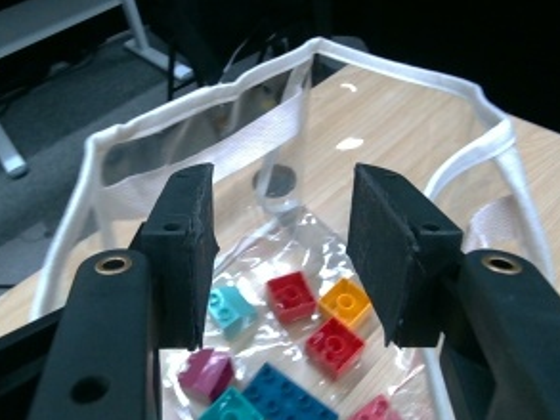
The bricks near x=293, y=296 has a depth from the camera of 13.0in.
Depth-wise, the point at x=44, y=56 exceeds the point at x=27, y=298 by 59.0in.
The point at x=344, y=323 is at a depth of 12.3in.
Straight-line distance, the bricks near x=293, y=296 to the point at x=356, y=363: 2.7in.
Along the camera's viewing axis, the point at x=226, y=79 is 41.8in out.
